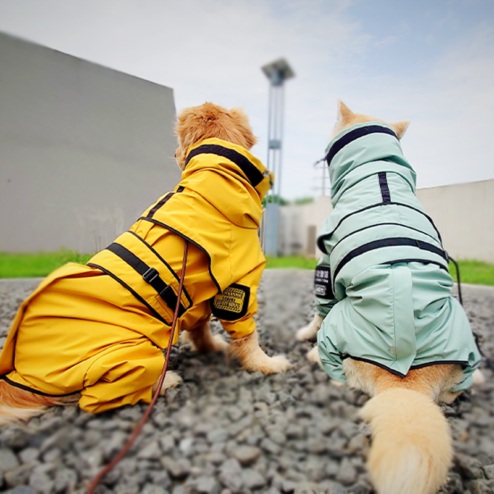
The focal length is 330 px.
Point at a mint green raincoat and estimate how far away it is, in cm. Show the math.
Pixel: (385, 266)
Edges: (353, 125), (407, 372)
Size in pixels = sqrt((407 - 353)^2 + (372 - 125)^2) = 253 px
Actual size ≈ 46.1 cm
Depth = focal length * actual size / size in pixels = 330 * 46.1 / 253 = 60.1 cm
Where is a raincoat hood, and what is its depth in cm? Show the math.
Pixel: (230, 178)
Edges: (190, 147), (262, 210)
Size in pixels = sqrt((262 - 190)^2 + (210 - 147)^2) = 96 px
Actual size ≈ 19.8 cm
Depth = focal length * actual size / size in pixels = 330 * 19.8 / 96 = 68.1 cm
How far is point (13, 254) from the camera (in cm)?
53.0
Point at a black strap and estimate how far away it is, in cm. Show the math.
Pixel: (390, 244)
Edges: (338, 263), (442, 249)
Size in pixels = sqrt((442 - 338)^2 + (263 - 249)^2) = 105 px
Actual size ≈ 18.9 cm
Depth = focal length * actual size / size in pixels = 330 * 18.9 / 105 = 59.4 cm
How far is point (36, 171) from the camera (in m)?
0.601
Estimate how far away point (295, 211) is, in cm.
72.8
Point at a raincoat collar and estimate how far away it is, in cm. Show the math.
Pixel: (365, 154)
Edges: (328, 164), (401, 148)
Size in pixels = sqrt((401 - 328)^2 + (164 - 148)^2) = 75 px
Actual size ≈ 16.8 cm
Depth = focal length * actual size / size in pixels = 330 * 16.8 / 75 = 73.9 cm
